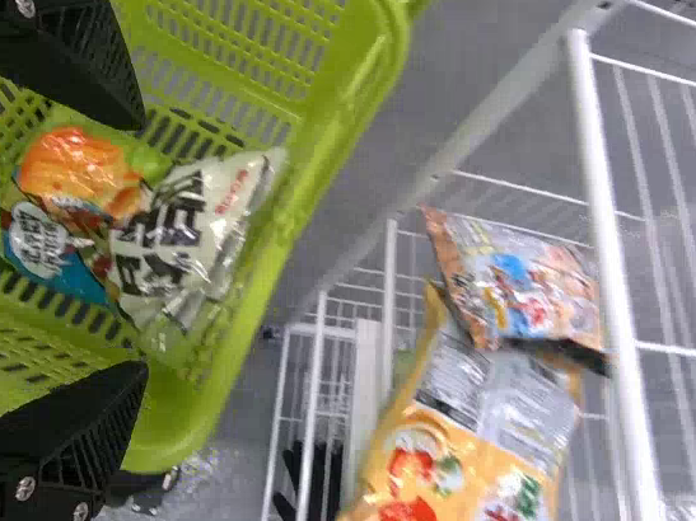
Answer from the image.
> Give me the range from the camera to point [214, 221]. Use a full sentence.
Point [214, 221] appears at a camera distance of 32.7 centimeters.
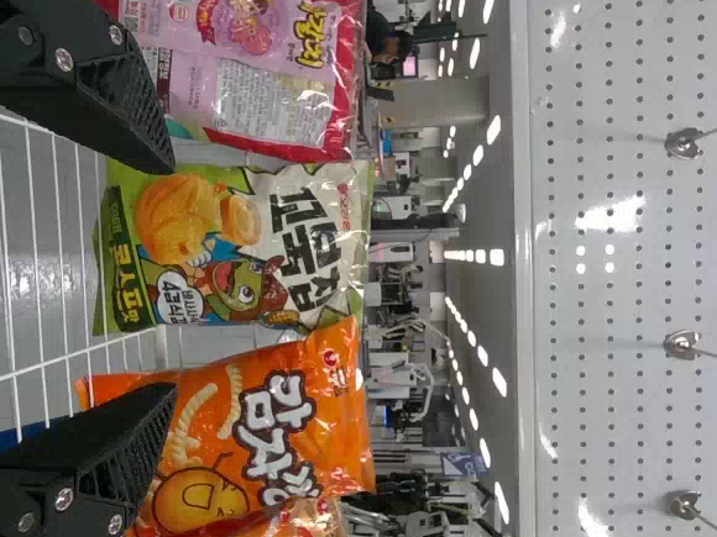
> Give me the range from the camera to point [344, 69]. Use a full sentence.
Point [344, 69] appears at a camera distance of 42.5 centimeters.
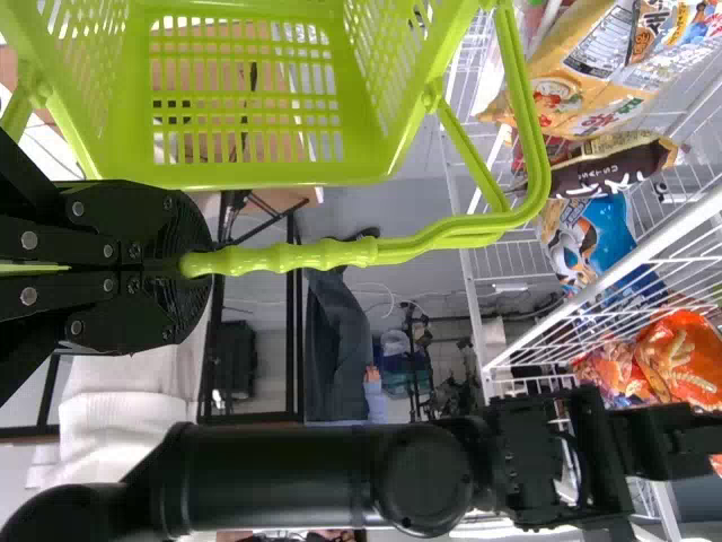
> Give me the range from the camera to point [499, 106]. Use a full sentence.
Point [499, 106] appears at a camera distance of 50.1 centimeters.
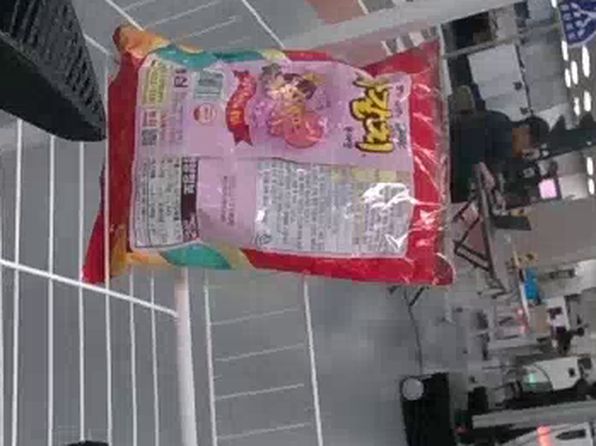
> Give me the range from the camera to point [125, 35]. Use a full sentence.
Point [125, 35] appears at a camera distance of 46.9 centimeters.
